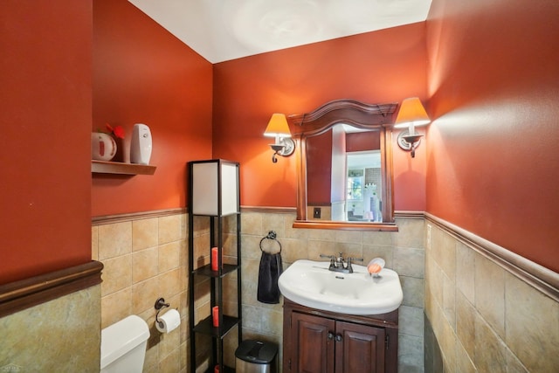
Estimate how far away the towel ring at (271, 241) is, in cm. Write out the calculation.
Edge pixels: (271, 230), (271, 254)
True size ≈ 19.7 cm
Size in the image = 254 − 230 = 24 px
Focal length ≈ 230 px
Distance from the camera = focal length × true size / size in the image = 230 × 19.7 / 24 = 188.8 cm
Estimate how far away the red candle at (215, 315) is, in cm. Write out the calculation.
Edge pixels: (215, 305), (215, 327)
True size ≈ 17.3 cm
Size in the image = 327 − 305 = 22 px
Distance from the camera = focal length × true size / size in the image = 230 × 17.3 / 22 = 180.9 cm
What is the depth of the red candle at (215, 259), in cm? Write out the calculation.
Edge pixels: (214, 246), (214, 271)
True size ≈ 18.9 cm
Size in the image = 271 − 246 = 25 px
Distance from the camera = focal length × true size / size in the image = 230 × 18.9 / 25 = 173.9 cm
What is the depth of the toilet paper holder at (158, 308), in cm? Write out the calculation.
Edge pixels: (164, 299), (155, 320)
True size ≈ 15.3 cm
Size in the image = √((164 − 155)² + (320 − 299)²) = 23 px
Distance from the camera = focal length × true size / size in the image = 230 × 15.3 / 23 = 153.0 cm
